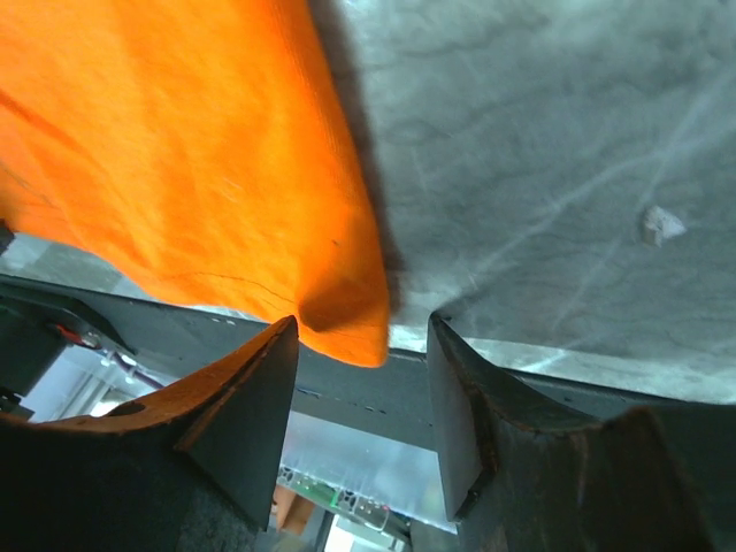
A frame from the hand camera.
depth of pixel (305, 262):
0.13 m
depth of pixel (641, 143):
0.07 m
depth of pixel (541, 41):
0.07 m
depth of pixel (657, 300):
0.10 m
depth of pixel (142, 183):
0.12 m
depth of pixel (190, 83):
0.09 m
